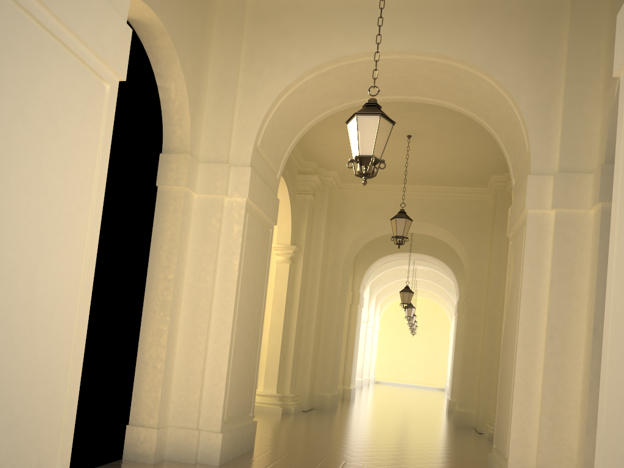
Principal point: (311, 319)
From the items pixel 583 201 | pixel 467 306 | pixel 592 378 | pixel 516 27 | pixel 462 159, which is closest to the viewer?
pixel 592 378

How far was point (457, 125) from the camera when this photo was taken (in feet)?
36.4

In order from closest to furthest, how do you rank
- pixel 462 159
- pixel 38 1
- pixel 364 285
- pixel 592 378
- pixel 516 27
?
pixel 38 1, pixel 592 378, pixel 516 27, pixel 462 159, pixel 364 285

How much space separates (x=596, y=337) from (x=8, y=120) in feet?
18.9

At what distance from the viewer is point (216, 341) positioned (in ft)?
23.4

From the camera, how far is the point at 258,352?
836 centimetres

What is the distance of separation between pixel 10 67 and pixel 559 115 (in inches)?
233

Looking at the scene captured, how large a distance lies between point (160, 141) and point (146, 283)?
1874 mm

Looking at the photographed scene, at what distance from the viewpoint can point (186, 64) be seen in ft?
22.0

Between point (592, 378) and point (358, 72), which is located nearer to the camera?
point (592, 378)

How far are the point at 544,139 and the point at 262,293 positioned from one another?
14.5 feet

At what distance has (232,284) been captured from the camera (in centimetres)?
716

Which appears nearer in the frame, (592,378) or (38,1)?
(38,1)

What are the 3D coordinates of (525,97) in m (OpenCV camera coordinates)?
(2.64, -2.73, 6.59)

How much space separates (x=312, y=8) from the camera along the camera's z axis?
23.8 feet

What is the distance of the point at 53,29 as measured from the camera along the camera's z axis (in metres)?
3.46

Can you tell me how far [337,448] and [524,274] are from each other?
4.42 m

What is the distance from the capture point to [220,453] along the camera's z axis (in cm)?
695

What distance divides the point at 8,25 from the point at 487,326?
1240cm

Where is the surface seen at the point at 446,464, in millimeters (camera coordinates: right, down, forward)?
(2191, 2372, 8701)

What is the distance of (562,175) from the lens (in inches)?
248

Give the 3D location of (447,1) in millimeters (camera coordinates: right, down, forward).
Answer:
(1750, -4099, 6887)

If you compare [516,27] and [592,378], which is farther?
[516,27]
